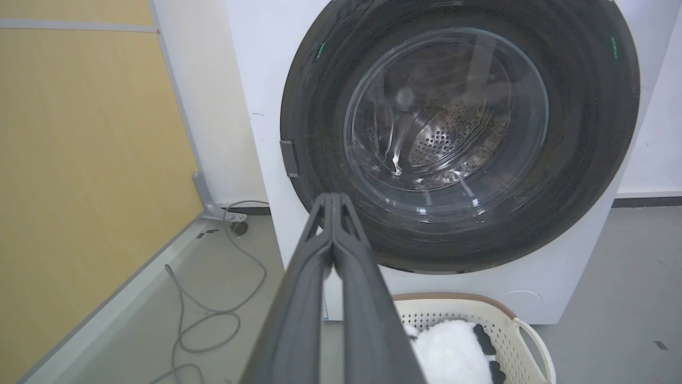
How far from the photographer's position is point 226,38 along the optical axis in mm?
908

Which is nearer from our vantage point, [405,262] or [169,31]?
[405,262]

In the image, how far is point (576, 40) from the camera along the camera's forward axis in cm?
30.5

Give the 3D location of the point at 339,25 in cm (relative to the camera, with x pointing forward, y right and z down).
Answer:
(33.0, 0.0, -20.3)

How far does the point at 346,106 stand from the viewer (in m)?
0.413

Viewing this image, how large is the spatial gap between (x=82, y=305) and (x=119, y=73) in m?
0.664

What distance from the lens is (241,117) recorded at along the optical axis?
3.411 ft

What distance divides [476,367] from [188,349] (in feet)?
2.188

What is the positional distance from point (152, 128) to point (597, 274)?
144.7 cm

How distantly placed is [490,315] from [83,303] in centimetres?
99.1

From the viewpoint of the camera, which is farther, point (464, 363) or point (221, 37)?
point (221, 37)

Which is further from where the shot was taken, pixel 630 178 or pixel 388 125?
pixel 630 178

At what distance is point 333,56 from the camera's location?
0.355 m

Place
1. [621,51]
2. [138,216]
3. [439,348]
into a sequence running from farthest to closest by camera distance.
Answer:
1. [138,216]
2. [439,348]
3. [621,51]

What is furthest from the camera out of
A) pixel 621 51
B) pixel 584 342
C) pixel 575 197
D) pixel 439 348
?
pixel 584 342

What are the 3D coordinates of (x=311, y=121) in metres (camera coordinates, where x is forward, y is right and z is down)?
(0.401, -0.043, -0.096)

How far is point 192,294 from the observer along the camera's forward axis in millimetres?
825

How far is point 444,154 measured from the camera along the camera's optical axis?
0.470m

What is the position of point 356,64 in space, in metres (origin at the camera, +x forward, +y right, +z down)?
(0.371, 0.023, -0.171)

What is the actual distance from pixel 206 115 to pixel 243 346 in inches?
33.38

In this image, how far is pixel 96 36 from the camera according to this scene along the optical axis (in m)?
0.684

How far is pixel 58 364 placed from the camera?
1.930 feet

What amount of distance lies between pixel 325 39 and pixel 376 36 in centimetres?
6.8
